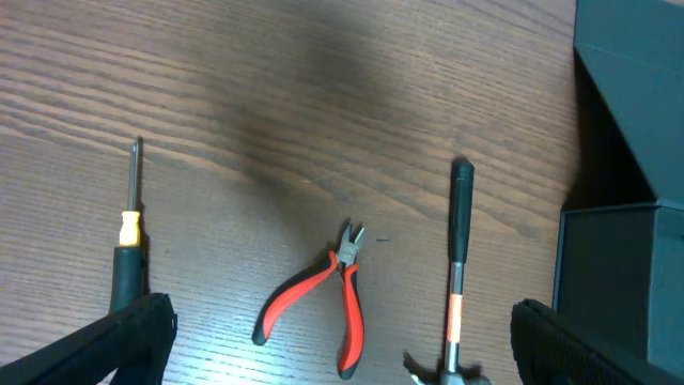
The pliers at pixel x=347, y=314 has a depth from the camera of 25 cm.
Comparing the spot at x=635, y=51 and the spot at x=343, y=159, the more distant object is the spot at x=635, y=51.
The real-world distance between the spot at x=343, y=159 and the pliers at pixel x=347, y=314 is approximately 12 cm.
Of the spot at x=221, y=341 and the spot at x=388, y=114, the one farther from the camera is the spot at x=388, y=114.
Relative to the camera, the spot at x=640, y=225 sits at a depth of 23 cm.
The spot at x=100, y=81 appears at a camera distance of 25 cm.
